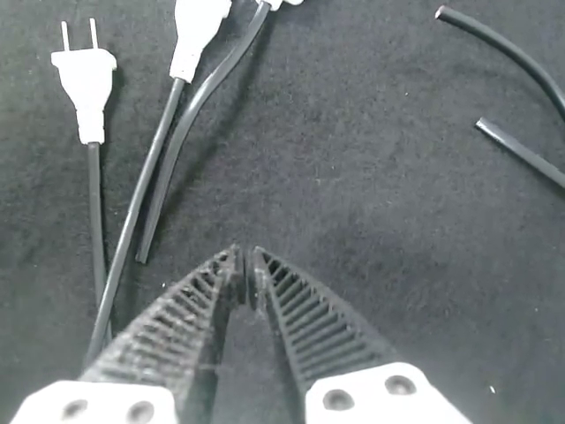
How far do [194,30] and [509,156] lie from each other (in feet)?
0.478

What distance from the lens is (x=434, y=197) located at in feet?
0.558

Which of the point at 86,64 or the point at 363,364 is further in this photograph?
the point at 86,64

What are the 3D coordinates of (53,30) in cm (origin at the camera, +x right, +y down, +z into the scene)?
(-10.3, -8.1, 18.4)

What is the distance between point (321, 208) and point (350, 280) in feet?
0.106

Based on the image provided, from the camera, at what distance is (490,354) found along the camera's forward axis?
0.162 metres

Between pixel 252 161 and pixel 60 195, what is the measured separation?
8.5 cm

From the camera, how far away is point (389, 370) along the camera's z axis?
7.9cm

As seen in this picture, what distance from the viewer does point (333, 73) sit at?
177 mm

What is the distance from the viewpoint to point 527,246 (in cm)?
16.7

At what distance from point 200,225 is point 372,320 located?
0.269 feet

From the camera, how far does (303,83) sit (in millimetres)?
177

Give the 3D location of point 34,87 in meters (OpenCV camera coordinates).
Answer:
(-0.109, -0.054, 0.181)

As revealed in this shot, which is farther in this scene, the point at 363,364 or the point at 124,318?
the point at 124,318

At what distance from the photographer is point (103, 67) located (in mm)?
172

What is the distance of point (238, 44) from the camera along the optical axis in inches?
6.91
